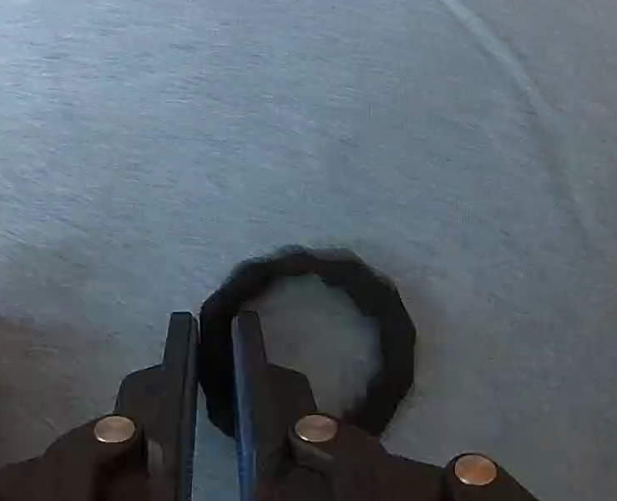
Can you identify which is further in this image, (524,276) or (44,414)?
(524,276)

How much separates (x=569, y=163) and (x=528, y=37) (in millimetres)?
62

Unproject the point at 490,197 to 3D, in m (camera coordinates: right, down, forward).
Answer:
(0.059, -0.016, 0.158)

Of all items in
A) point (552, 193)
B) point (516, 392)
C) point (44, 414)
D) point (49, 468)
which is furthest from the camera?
point (552, 193)

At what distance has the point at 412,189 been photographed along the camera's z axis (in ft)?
0.505

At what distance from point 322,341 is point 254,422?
5.0 centimetres

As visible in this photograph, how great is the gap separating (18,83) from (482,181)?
158 millimetres

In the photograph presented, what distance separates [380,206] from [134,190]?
7.1 cm

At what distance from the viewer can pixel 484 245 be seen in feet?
0.496

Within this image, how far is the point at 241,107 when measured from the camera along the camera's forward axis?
155mm

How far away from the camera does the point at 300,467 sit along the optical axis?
3.07 inches

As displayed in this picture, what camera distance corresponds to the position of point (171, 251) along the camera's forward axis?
13.5 centimetres

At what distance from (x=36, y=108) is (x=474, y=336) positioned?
0.152 m

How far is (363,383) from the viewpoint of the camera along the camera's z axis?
0.427ft

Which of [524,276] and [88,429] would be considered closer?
[88,429]

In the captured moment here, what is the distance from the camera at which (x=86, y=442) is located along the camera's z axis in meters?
0.072

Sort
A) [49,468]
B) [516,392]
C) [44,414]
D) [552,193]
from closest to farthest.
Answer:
[49,468]
[44,414]
[516,392]
[552,193]

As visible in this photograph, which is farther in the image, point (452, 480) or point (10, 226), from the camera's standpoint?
point (10, 226)

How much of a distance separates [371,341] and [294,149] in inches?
2.41

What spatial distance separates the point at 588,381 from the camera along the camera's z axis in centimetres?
14.1

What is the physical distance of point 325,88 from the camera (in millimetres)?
163

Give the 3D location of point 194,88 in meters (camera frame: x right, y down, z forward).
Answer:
(-0.036, -0.052, 0.155)

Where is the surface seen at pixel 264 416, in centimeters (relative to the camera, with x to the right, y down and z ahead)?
(-0.7, 2.9, 8.7)
